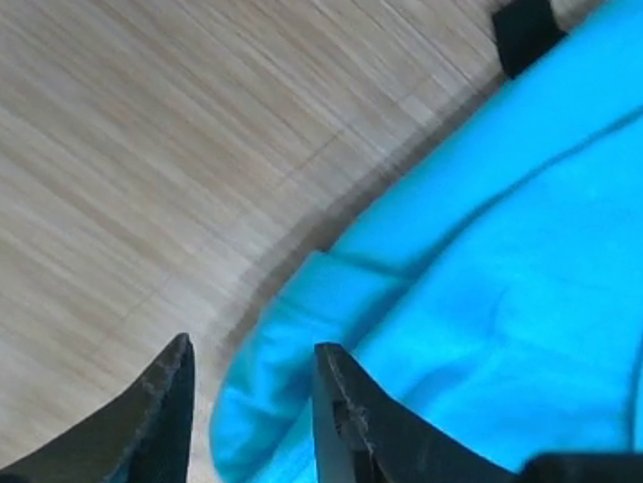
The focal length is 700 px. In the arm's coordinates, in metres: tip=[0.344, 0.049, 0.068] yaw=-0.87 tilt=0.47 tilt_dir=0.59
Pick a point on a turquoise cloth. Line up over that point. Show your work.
Turquoise cloth: at (606, 271)
Going straight down, the gripper lands at: (248, 257)
Gap right in the picture ≈ 0.103 m
Gap up in the picture ≈ -0.004 m
Picture right, in the arm's axes = (cos(yaw), sin(yaw)) = (cos(-0.87), sin(-0.87)) = (0.645, -0.764)
Picture up, in the arm's axes = (-sin(yaw), cos(yaw)) = (0.764, 0.645)
Move = gap right × picture right + gap up × picture up = 0.103 × (0.645, -0.764) + (-0.004) × (0.764, 0.645) = (0.063, -0.081) m
Target = tip + move = (0.344, 0.049) + (0.063, -0.081) = (0.407, -0.032) m
Distance to move = √(0.063² + (-0.081)²) = 0.103 m
Lined up to begin with (within 0.02 m)? 0.103 ≥ 0.02, so no
